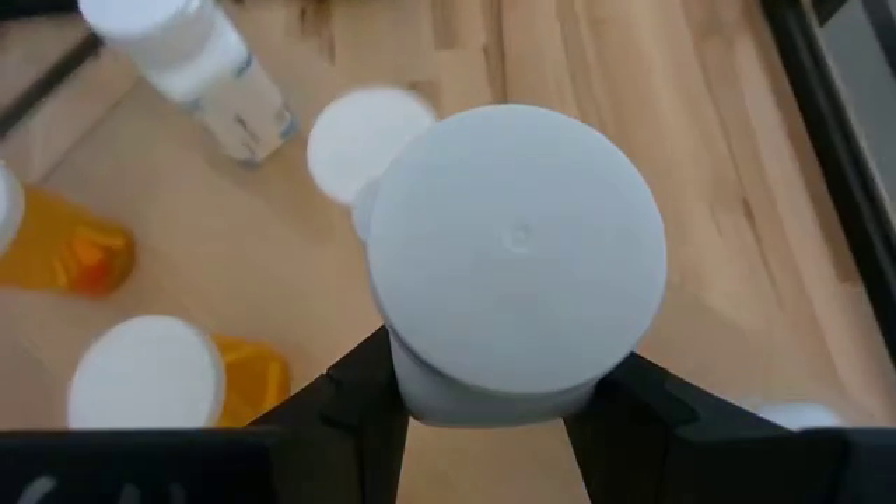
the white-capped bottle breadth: 4.1 centimeters.
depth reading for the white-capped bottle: 6.2 centimeters.
